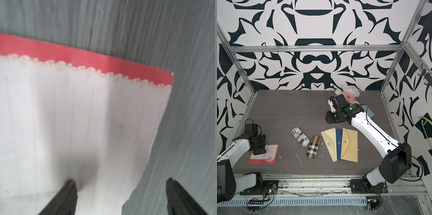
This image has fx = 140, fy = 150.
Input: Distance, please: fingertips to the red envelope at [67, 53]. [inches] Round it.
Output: 3
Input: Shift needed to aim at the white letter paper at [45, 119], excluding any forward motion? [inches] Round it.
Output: left by 1 / up by 2
